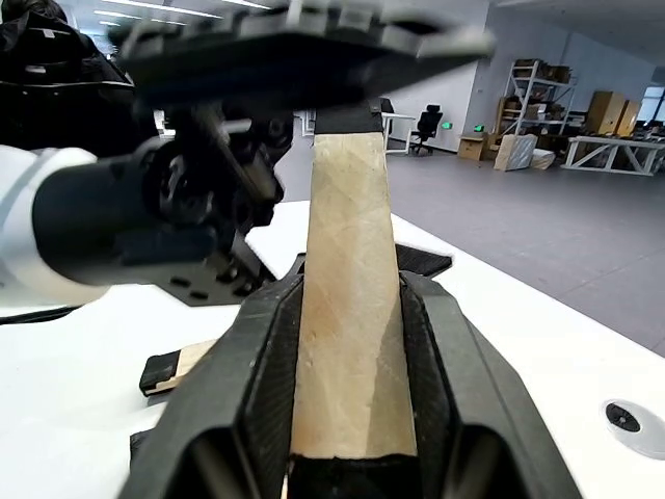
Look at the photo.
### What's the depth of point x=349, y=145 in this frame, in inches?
4.9 in

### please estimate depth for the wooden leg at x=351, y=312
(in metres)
0.089 m

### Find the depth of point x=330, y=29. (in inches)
2.8 in

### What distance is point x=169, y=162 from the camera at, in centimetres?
10.8 cm

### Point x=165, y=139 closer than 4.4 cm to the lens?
No

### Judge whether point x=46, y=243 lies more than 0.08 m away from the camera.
Yes

